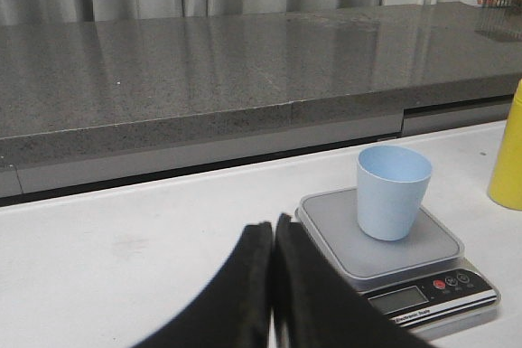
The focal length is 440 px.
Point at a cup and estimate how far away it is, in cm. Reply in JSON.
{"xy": [394, 190], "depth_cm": 42.9}
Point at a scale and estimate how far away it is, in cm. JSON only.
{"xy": [398, 252], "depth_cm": 46.1}
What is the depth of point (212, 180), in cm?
64.3
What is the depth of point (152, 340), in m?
0.07
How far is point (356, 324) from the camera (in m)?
0.07
